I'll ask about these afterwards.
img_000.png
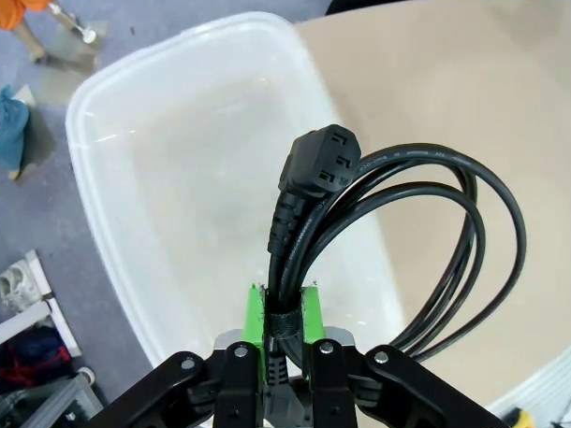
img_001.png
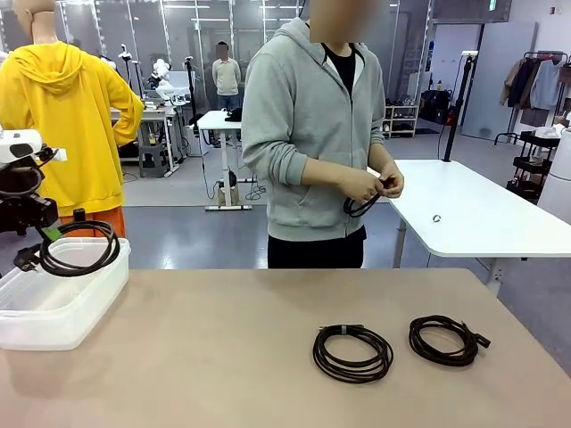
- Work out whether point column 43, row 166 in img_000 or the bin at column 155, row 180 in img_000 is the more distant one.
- point column 43, row 166 in img_000
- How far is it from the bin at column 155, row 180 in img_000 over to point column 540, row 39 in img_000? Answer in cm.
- approximately 61 cm
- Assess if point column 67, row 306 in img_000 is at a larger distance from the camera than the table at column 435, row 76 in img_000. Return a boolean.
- true
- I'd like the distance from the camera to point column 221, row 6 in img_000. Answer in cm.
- approximately 120 cm
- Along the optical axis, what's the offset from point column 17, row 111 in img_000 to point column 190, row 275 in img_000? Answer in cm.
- approximately -74 cm
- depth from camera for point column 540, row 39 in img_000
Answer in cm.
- approximately 38 cm
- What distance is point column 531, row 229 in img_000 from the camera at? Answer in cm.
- approximately 39 cm
